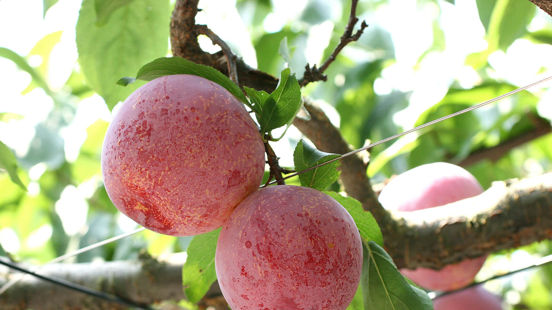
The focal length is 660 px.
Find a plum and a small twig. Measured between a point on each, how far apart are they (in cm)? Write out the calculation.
Plum: pixel (181, 155), depth ≈ 23.1 cm
Small twig: pixel (223, 49), depth ≈ 28.1 cm
Difference in the image plane ≈ 5.2 cm
Depth difference = 28.1 − 23.1 = 5.0 cm
Straight-line distance = √(difference in the image plane² + depth difference²) = √(5.2² + 5.0²) = 7.2 cm
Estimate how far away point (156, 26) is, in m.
0.329
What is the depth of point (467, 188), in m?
0.397
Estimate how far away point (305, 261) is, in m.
0.229
